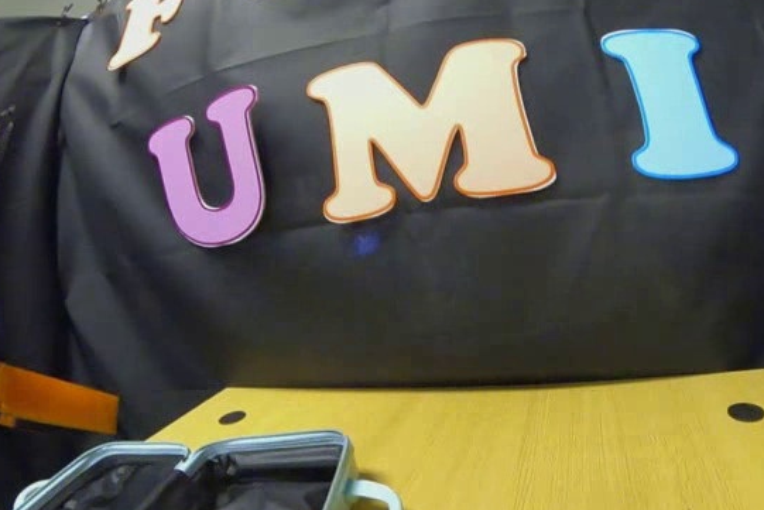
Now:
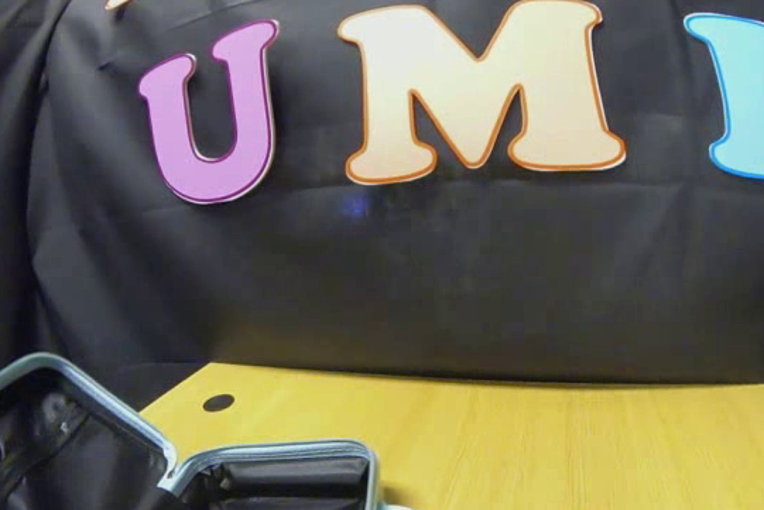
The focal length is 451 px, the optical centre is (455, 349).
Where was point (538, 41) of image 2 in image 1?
[472, 83]
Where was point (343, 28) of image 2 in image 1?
[311, 88]
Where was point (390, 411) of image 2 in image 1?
[377, 418]
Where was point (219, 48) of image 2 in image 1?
[212, 111]
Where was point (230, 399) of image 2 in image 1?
[242, 414]
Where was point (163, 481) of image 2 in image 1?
[177, 466]
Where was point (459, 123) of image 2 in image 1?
[411, 163]
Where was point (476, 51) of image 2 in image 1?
[420, 99]
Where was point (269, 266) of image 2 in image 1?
[269, 297]
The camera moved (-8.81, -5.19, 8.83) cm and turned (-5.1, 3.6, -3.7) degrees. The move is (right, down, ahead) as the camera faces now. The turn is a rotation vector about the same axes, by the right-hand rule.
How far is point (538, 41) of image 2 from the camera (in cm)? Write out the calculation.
Match in image 1: (472, 83)
Lens distortion: too large to triangulate
Estimated depth ≈ 45.4 cm
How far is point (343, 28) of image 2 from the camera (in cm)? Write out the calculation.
Match in image 1: (311, 88)
Lens distortion: too large to triangulate
Estimated depth ≈ 46.5 cm
